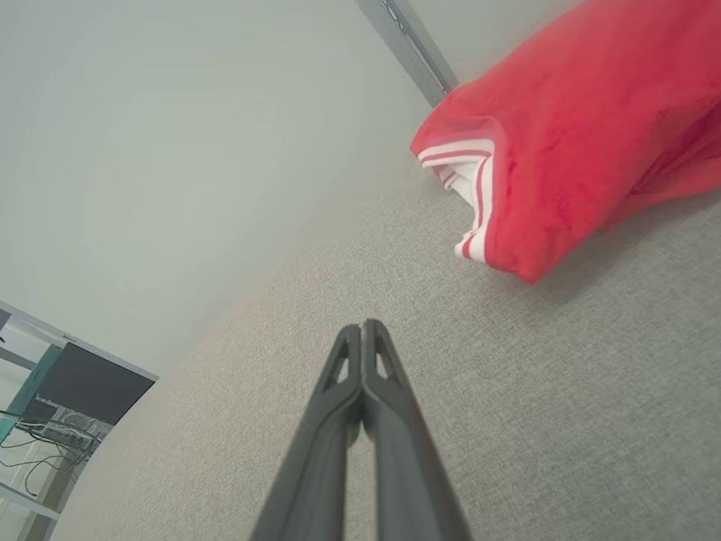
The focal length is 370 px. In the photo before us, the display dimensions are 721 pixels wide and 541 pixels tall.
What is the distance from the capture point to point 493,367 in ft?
0.594

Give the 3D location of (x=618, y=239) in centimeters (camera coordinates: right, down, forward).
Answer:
(12.4, -1.5, 17.9)

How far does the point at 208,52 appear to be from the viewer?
629 millimetres

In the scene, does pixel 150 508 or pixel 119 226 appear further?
pixel 119 226

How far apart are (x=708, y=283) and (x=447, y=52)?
669 mm

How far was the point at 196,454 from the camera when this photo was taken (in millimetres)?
316

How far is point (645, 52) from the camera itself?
0.162 meters

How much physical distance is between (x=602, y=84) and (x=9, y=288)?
1010 millimetres

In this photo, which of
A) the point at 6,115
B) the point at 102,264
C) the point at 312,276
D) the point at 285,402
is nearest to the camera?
the point at 285,402

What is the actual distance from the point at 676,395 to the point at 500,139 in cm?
14.8

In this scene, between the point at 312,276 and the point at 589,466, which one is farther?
the point at 312,276

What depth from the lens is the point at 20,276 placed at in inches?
28.63

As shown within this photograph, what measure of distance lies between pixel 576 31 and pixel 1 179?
0.869 metres

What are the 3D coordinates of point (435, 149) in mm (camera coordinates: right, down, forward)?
(53, -85, 270)

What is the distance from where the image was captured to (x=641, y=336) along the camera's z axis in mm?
149

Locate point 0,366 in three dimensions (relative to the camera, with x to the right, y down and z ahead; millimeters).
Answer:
(-1650, 435, 1603)

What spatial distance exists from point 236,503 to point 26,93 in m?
0.723

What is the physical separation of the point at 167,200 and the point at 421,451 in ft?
2.559

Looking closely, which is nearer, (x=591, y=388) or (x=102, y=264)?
(x=591, y=388)

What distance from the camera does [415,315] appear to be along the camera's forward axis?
0.234 metres

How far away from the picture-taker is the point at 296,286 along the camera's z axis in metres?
0.376

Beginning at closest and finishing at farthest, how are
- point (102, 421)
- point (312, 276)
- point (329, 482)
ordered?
point (329, 482) → point (312, 276) → point (102, 421)

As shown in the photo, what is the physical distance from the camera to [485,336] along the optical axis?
194 mm
